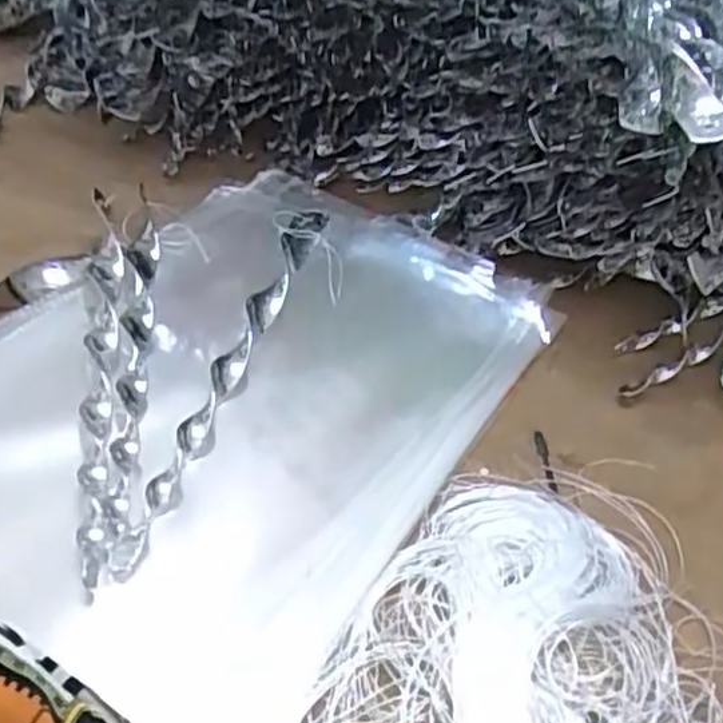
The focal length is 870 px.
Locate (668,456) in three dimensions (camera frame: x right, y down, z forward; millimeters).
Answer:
(169, 52, 475)

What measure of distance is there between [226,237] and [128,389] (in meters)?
0.163

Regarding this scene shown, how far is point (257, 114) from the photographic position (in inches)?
25.84

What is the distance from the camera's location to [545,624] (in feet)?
1.195

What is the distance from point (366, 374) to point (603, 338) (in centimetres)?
16.5

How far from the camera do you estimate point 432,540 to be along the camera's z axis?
402 mm

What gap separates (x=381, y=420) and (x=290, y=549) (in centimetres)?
9.2

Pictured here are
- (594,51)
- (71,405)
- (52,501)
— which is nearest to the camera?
(52,501)

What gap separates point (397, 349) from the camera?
494mm

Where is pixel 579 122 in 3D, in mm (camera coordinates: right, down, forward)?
(143, -157, 558)

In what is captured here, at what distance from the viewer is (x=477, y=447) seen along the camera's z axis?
454 mm

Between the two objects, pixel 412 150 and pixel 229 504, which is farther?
pixel 412 150

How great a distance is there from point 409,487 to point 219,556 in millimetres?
97

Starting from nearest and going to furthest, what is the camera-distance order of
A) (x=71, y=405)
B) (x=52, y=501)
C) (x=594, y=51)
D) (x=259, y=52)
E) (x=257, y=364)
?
(x=52, y=501) → (x=71, y=405) → (x=257, y=364) → (x=594, y=51) → (x=259, y=52)

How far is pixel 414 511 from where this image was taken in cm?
41.5

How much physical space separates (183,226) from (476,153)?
0.687 ft

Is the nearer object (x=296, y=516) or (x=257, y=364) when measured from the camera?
(x=296, y=516)

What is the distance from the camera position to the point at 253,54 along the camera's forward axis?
0.654 metres

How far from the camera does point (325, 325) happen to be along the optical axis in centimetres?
50.8

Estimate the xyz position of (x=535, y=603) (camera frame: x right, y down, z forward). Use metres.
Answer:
(0.074, 0.102, 0.369)

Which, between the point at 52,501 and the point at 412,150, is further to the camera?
the point at 412,150

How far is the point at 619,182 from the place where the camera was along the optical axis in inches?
23.56

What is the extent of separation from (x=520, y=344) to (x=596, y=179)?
0.515 ft
